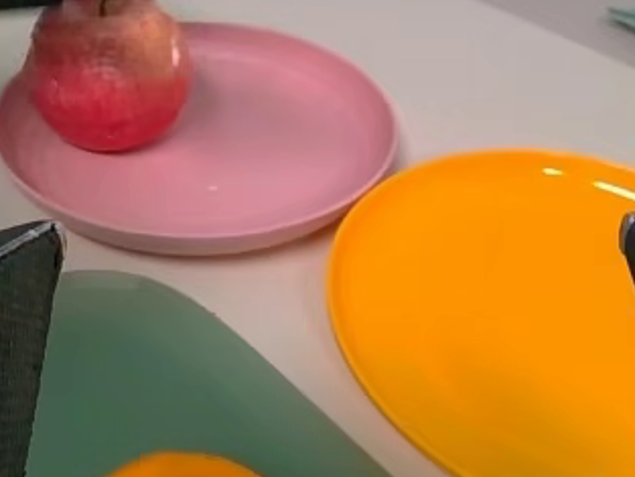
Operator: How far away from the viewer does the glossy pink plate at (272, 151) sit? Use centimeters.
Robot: It's 39.1 centimeters away.
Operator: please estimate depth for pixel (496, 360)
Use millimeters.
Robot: It's roughly 300 millimeters from the lens.
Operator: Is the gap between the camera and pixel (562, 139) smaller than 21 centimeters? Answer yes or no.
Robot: no
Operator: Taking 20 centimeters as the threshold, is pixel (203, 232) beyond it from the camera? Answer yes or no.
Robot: yes
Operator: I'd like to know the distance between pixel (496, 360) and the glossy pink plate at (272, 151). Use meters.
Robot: Around 0.153 meters, point to point.
